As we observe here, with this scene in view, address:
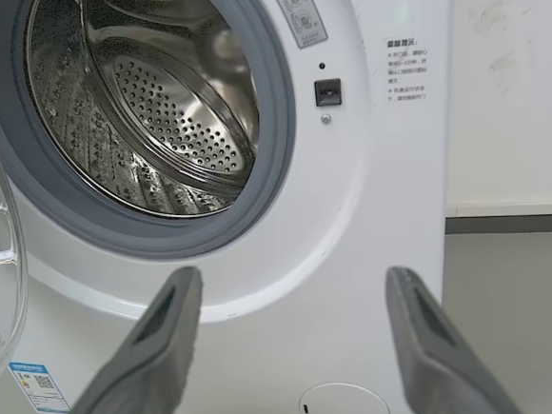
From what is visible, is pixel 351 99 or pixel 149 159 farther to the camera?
pixel 149 159

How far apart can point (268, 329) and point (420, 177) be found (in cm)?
24.9

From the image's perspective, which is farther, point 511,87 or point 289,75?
point 511,87

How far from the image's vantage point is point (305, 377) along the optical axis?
0.563 metres

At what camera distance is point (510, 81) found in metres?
0.920

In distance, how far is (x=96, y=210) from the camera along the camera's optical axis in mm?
578

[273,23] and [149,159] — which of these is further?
[149,159]

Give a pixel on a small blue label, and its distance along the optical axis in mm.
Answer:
(39,387), 696 mm

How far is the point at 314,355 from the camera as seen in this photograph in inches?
21.35

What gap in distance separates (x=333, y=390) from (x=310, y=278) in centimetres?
17.3

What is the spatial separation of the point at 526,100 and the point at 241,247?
0.712m

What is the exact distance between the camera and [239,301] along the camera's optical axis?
1.780 ft

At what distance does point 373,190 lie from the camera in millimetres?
430

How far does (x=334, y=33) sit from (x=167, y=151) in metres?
0.564

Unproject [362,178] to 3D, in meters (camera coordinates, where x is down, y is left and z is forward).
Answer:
(-0.026, -0.078, 0.433)

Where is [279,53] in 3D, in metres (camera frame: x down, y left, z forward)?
(-0.130, -0.002, 0.417)

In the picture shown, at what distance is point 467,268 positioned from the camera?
3.177 ft

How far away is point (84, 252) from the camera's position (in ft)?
1.866
